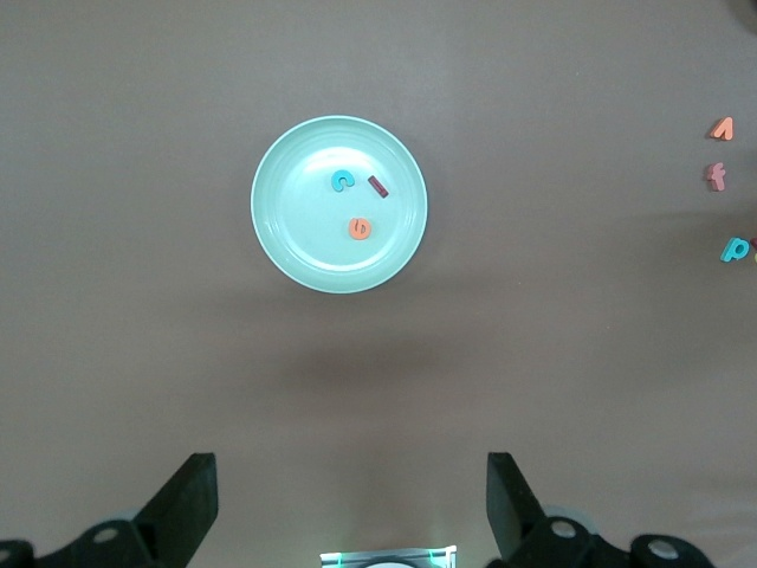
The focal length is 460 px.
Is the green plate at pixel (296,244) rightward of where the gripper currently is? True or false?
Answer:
False
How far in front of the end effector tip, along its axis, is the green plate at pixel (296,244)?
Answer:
Measured along the approach axis, the fingertips are short of the green plate at pixel (296,244) by 0.381 metres.
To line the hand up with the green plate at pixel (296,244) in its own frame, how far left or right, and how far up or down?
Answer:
To line the gripper up with the green plate at pixel (296,244) in its own frame, it should move 0.091 metres to the left and 0.082 metres up.
